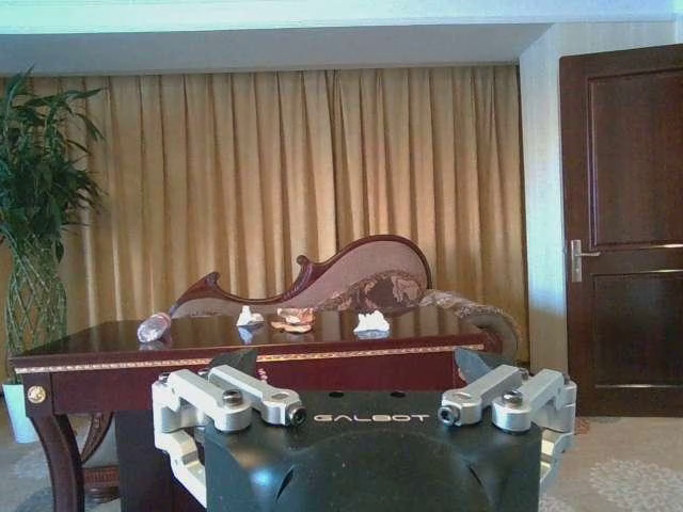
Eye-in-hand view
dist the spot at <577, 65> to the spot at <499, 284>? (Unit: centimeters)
161.6
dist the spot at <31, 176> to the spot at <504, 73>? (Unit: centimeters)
331.5
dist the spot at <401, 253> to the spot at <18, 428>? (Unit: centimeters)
245.1
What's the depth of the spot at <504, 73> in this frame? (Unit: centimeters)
324.1
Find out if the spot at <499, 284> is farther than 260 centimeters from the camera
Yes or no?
yes
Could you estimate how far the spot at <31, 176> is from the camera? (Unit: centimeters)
234.1
